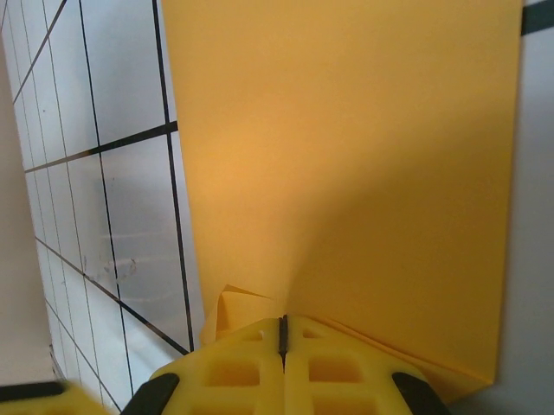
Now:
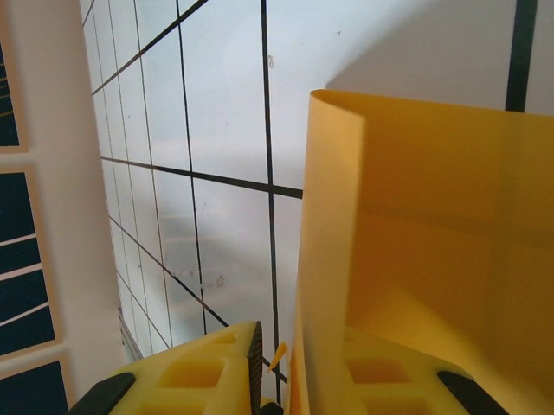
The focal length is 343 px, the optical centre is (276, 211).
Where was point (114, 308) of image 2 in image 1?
[46, 345]
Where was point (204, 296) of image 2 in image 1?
[120, 293]
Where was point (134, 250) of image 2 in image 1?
[58, 266]
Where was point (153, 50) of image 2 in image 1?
[57, 23]
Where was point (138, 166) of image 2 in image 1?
[55, 165]
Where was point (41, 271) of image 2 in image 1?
out of view
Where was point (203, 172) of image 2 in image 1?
[109, 141]
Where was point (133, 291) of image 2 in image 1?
[61, 317]
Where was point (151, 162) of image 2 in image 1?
[65, 155]
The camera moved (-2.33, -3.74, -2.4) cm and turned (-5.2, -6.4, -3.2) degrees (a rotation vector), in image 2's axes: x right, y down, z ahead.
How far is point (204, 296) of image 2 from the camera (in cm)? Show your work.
Match in image 1: (120, 293)
Lens distortion: small
Corrected for the turn = (120, 293) rotated by (5.2, 6.4, 3.2) degrees = (163, 251)
Parallax in y = 251 − 296 = -45 px
Pixels from centre = 251 − 211 = 40 px
Depth = (focal length × move down − pixels from centre × move ahead) / parallax = (343 × (-3.74) − 40 × (-2.4)) / (-45) = (-1282.82 − (-96)) / (-45) = -1186.82 / (-45) = 26.4 cm
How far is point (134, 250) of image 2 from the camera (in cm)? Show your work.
Match in image 1: (58, 266)
Lens distortion: small
Corrected for the turn = (58, 266) rotated by (5.2, 6.4, 3.2) degrees = (108, 222)
Parallax in y = 222 − 250 = -28 px
Pixels from centre = 222 − 211 = 11 px
Depth = (focal length × move down − pixels from centre × move ahead) / parallax = (343 × (-3.74) − 11 × (-2.4)) / (-28) = (-1282.82 − (-26.4)) / (-28) = -1256.42 / (-28) = 44.9 cm
